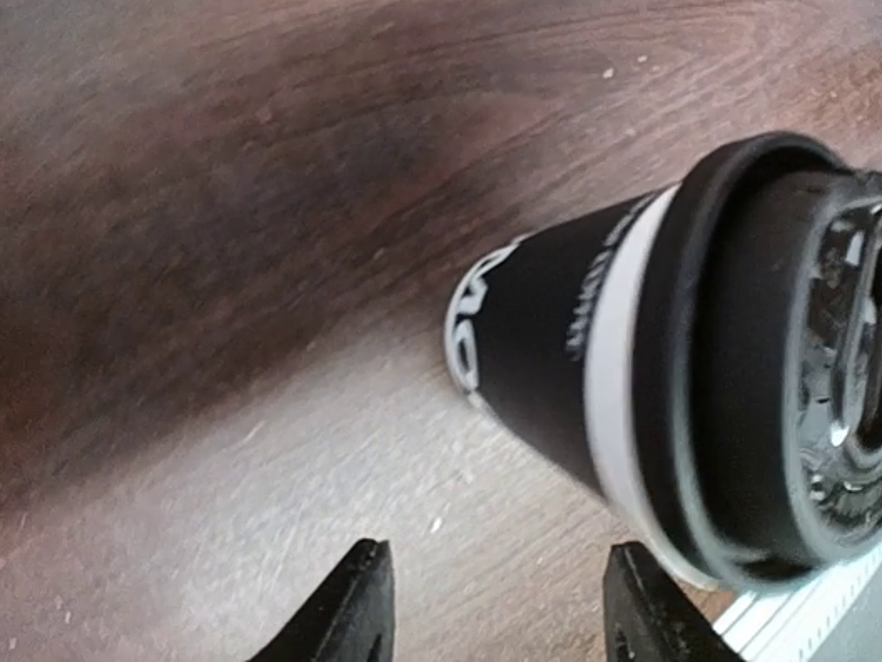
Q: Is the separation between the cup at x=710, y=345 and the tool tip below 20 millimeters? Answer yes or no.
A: no
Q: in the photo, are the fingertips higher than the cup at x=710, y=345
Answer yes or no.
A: no
